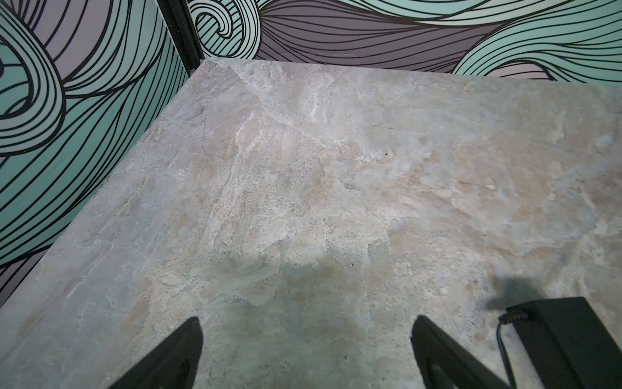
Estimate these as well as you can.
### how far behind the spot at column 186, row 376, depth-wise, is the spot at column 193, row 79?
25.6cm.

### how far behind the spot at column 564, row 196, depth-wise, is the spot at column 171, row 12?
14.8cm.

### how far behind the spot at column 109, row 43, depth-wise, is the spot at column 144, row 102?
5.9cm.

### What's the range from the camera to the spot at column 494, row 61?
34.8cm.

